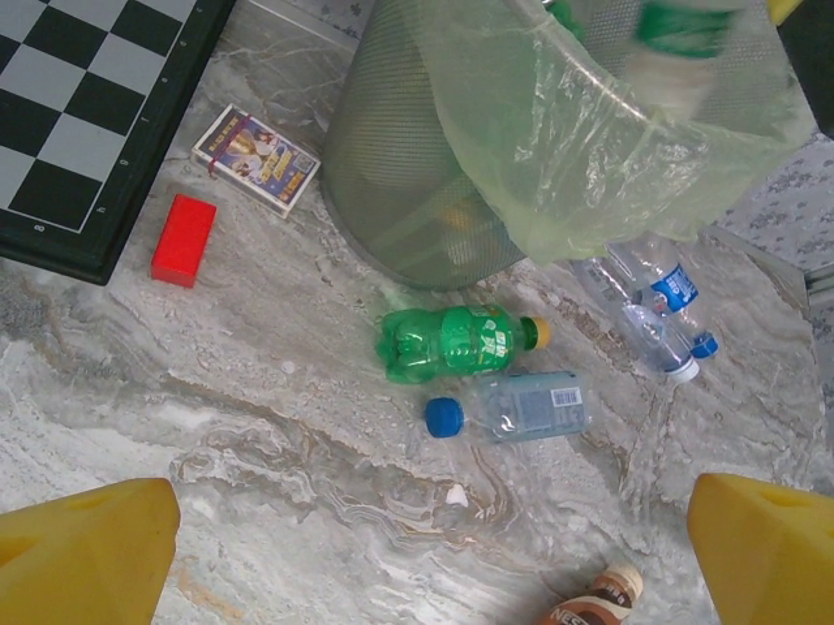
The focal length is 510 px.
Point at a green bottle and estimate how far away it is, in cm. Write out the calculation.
Pixel: (461, 339)
Opposite edges: (458, 308), (468, 373)
Size in pixels = √((468 − 458)² + (373 − 308)²) = 66 px
Real size ≈ 5.5 cm
Distance = focal length × real size / size in pixels = 510 × 5.5 / 66 = 42.5 cm
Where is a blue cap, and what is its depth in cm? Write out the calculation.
Pixel: (445, 413)
Opposite edges: (444, 397), (444, 436)
Size in pixels = 436 − 397 = 39 px
Real size ≈ 3.1 cm
Distance = focal length × real size / size in pixels = 510 × 3.1 / 39 = 40.5 cm
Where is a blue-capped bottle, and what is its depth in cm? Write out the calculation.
Pixel: (667, 289)
Opposite edges: (649, 306), (692, 281)
Size in pixels = √((692 − 649)² + (306 − 281)²) = 50 px
Real size ≈ 5.8 cm
Distance = focal length × real size / size in pixels = 510 × 5.8 / 50 = 59.2 cm
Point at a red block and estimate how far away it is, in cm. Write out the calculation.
Pixel: (184, 240)
Opposite edges: (170, 282), (195, 200)
Size in pixels = √((195 − 170)² + (282 − 200)²) = 86 px
Real size ≈ 6.4 cm
Distance = focal length × real size / size in pixels = 510 × 6.4 / 86 = 38.0 cm
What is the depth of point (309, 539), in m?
0.374
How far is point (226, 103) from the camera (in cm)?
44.8
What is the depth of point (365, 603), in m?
0.378
